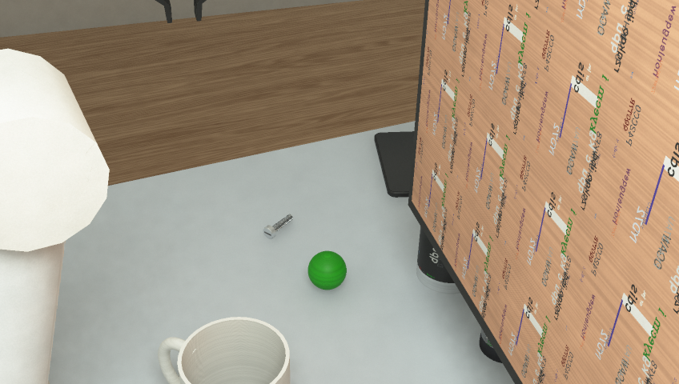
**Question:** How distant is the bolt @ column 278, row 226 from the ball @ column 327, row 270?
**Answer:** 0.118 meters

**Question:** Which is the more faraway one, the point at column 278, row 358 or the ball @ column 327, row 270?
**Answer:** The ball @ column 327, row 270

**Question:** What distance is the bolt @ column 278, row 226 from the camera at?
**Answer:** 0.866 meters

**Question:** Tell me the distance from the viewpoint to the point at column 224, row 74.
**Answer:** 2.996 meters

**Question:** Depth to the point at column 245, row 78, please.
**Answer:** 2.971 meters

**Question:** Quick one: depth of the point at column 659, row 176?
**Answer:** 0.357 meters

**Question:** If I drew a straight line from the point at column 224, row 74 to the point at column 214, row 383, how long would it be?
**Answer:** 2.444 meters

